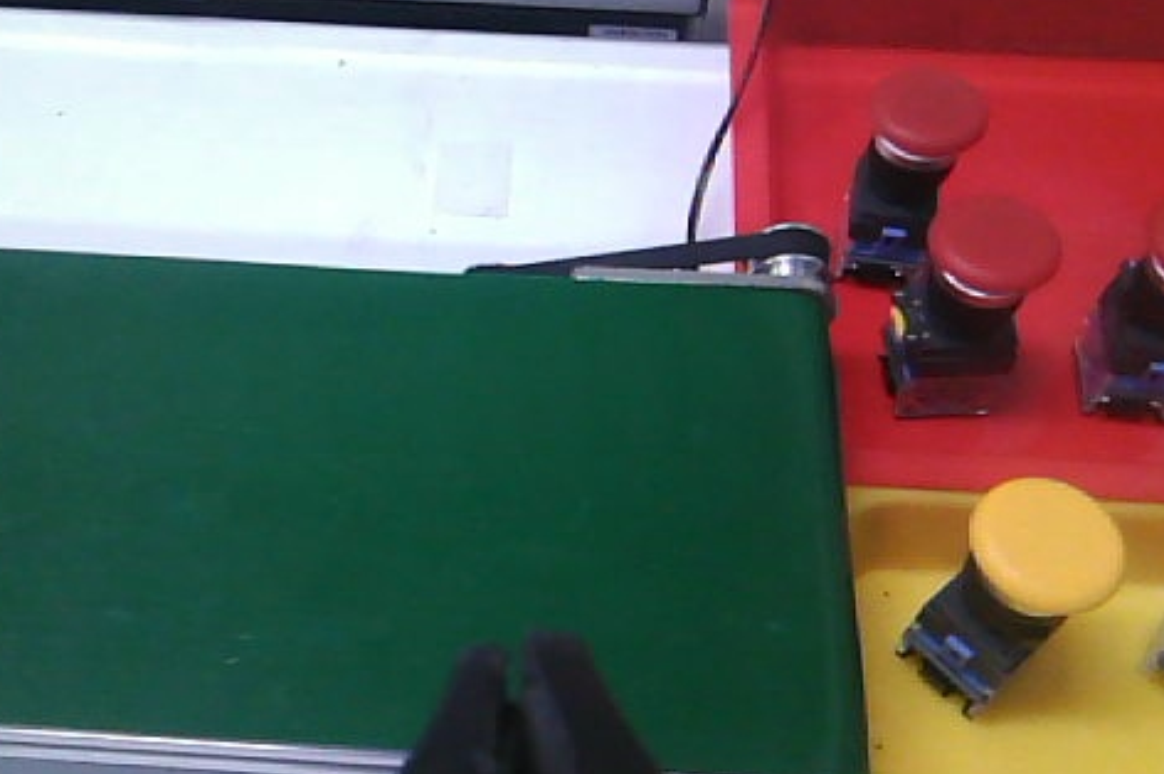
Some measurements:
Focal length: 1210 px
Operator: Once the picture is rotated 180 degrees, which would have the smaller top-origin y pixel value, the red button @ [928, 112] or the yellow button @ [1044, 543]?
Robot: the yellow button
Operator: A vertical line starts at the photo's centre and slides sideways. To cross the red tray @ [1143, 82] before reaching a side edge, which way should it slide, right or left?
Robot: right
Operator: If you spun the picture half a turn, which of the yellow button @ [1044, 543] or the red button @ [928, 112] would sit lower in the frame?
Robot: the red button
